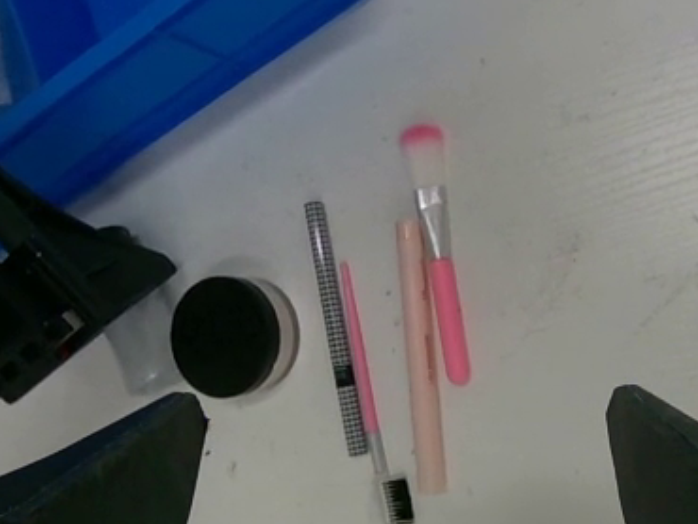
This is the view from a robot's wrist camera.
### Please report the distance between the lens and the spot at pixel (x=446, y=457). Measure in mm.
349 mm from the camera.

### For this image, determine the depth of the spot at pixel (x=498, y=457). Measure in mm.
337 mm or so.

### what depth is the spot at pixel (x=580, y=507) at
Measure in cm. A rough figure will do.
Roughly 32 cm.

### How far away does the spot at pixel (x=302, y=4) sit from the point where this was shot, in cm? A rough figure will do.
About 37 cm from the camera.

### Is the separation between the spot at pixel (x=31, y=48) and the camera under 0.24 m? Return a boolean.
False

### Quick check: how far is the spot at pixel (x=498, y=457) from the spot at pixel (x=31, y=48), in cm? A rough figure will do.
The distance is about 31 cm.

